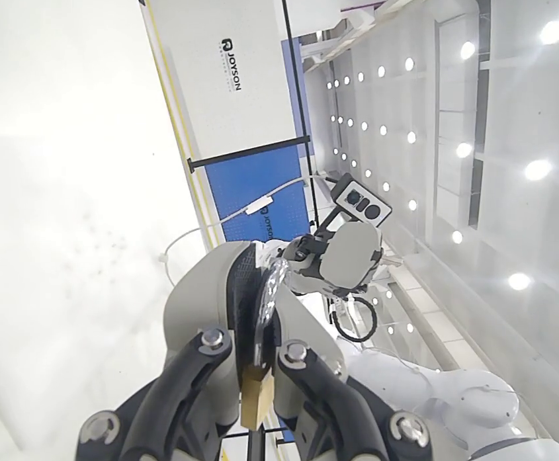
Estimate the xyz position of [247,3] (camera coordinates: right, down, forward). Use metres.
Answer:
(-0.249, -1.753, 2.605)

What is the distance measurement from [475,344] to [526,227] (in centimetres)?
212.9

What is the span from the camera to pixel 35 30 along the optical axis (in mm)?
267

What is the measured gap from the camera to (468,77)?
5262 millimetres

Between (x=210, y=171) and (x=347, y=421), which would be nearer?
(x=347, y=421)

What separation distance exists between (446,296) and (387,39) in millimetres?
5121

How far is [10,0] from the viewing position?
241mm

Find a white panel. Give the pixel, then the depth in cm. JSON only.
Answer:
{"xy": [206, 24], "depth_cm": 265.3}

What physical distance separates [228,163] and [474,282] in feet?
15.580

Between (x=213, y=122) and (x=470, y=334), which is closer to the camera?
(x=213, y=122)

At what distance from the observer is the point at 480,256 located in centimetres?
530.0

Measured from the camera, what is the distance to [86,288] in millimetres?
267

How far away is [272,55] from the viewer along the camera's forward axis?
2737mm

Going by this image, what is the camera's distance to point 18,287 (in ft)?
0.640

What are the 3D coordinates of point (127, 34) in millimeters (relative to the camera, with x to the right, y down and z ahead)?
(-225, -289, 480)

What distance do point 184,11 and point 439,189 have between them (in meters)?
5.201

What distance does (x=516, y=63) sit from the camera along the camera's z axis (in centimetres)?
438.0

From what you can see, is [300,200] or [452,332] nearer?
[300,200]
